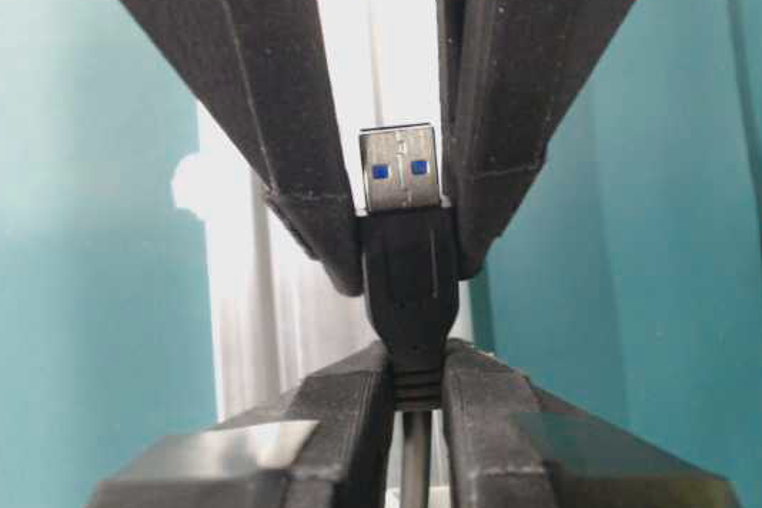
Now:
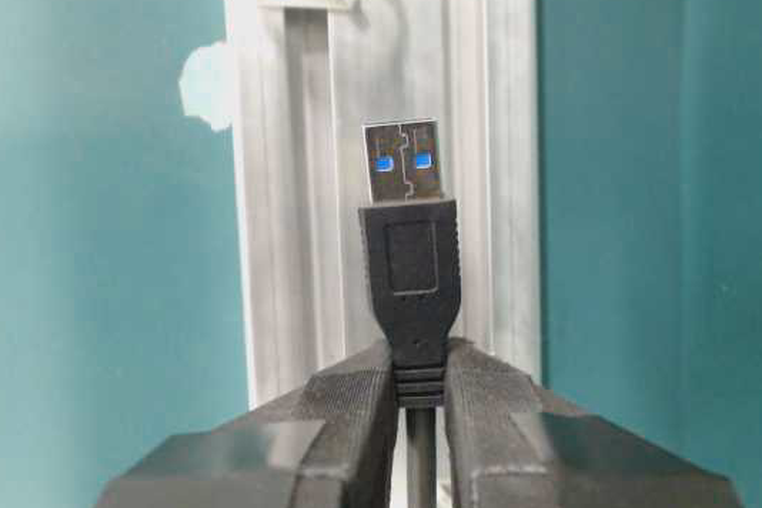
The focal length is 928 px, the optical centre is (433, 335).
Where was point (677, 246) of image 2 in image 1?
[609, 300]
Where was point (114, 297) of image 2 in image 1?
[114, 361]
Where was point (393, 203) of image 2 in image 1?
moved
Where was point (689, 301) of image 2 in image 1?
[627, 349]
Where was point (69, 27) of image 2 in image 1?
[83, 146]
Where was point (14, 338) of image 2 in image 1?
[28, 400]
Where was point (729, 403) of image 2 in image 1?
[678, 442]
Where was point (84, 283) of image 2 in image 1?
[89, 350]
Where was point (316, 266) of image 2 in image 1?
[278, 312]
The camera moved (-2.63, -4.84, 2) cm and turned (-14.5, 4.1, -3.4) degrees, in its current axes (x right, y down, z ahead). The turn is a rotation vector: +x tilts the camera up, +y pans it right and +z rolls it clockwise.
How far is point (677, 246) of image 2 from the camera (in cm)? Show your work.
In image 1: (609, 300)
Lens distortion: small
With the camera's turn undone = (609, 300) rotated by (14.5, -4.1, 3.4) degrees = (555, 68)
Parallax in y = 68 − 246 = -178 px
Pixels from centre = 68 − 335 = -267 px
Depth = (focal length × move down − pixels from centre × move ahead) ÷ parallax = (928 × (-4.84) − (-267) × 2) ÷ (-178) = (-4491.52 − (-534)) ÷ (-178) = -3957.52 ÷ (-178) = 22.2 cm
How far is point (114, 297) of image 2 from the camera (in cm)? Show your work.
In image 1: (114, 361)
Lens distortion: small
With the camera's turn undone = (114, 361) rotated by (14.5, -4.1, 3.4) degrees = (33, 97)
Parallax in y = 97 − 297 = -200 px
Pixels from centre = 97 − 335 = -238 px
Depth = (focal length × move down − pixels from centre × move ahead) ÷ parallax = (928 × (-4.84) − (-238) × 2) ÷ (-200) = (-4491.52 − (-476)) ÷ (-200) = -4015.52 ÷ (-200) = 20.1 cm
